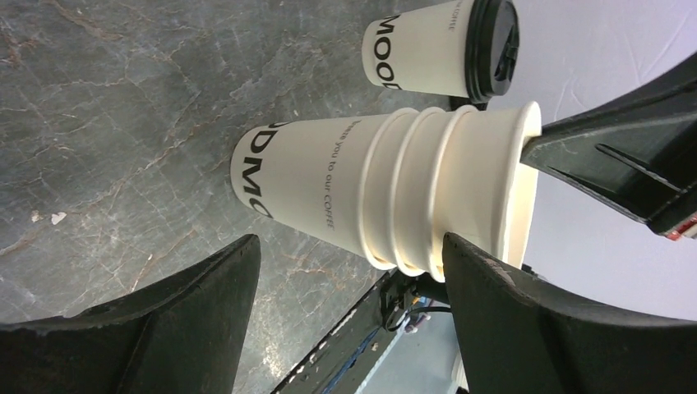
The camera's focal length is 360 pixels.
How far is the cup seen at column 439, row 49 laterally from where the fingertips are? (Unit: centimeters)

right: 7.1 centimeters

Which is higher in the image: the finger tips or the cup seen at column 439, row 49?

the cup seen at column 439, row 49

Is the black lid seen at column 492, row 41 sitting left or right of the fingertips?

right

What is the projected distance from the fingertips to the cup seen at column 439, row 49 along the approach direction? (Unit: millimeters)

191 millimeters

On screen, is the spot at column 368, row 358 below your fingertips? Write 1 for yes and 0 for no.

1

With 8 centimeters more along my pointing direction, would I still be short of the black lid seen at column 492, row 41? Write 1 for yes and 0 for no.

1

